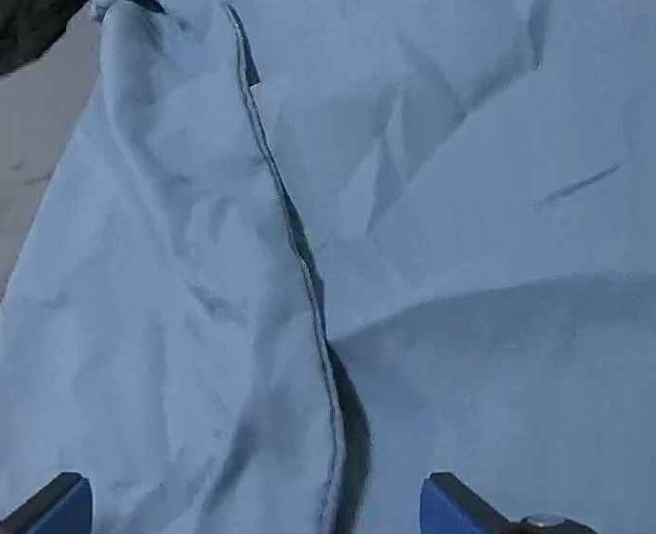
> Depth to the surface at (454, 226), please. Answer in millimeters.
The surface at (454, 226) sits about 211 millimeters away.
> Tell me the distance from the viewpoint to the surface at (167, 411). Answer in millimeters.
Estimated at 235 millimeters.
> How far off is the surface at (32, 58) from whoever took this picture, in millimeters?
It's about 616 millimeters away.
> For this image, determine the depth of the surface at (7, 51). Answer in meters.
I'd estimate 0.649 meters.
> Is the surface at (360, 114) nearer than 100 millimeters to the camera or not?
no
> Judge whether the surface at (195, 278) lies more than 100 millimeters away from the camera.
yes
